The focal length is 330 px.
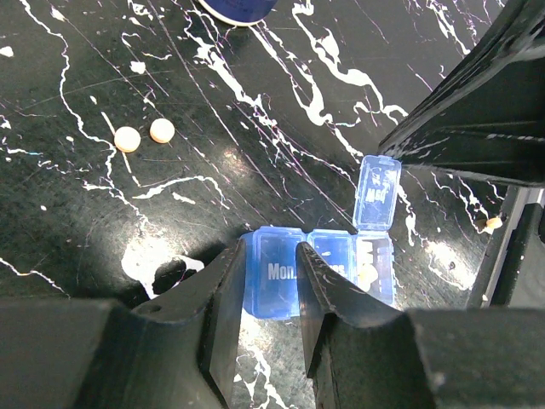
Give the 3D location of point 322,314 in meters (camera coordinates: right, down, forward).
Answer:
(0.010, 0.023, 0.071)

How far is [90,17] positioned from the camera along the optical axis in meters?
0.15

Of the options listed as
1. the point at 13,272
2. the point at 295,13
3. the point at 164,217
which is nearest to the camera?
the point at 13,272

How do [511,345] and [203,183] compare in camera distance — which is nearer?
[511,345]

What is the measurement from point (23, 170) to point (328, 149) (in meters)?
0.15

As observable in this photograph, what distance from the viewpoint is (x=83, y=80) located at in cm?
14.1

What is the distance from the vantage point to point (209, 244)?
0.513 feet

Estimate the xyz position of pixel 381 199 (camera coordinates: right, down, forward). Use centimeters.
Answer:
(5.7, -0.4, 17.5)

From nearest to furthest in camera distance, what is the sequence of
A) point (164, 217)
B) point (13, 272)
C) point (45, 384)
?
point (45, 384) → point (13, 272) → point (164, 217)

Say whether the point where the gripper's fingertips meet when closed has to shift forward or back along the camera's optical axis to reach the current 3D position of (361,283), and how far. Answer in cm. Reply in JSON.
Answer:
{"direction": "forward", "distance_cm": 1.9}

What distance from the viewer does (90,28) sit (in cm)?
14.5

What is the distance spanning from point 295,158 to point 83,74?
10.9 cm

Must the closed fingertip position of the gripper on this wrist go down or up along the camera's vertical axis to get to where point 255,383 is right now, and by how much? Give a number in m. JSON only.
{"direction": "down", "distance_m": 0.064}

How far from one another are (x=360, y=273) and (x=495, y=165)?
0.272ft

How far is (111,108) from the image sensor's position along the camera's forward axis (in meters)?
0.14

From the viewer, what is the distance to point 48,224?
12.7 centimetres

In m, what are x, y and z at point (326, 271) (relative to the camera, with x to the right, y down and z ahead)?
(0.017, 0.020, 0.106)

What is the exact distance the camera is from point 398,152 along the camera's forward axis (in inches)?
7.08

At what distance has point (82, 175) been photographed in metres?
0.14

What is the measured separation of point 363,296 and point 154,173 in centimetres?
10.7

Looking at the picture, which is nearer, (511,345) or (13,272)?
(511,345)

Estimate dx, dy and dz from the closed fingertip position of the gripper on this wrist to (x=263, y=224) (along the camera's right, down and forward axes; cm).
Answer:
(-0.3, -1.1, 2.2)

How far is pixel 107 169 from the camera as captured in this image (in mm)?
140

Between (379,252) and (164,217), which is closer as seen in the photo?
(164,217)

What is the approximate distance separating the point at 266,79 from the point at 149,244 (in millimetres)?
110

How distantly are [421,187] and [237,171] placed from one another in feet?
0.46

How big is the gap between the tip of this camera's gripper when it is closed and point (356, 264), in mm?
48
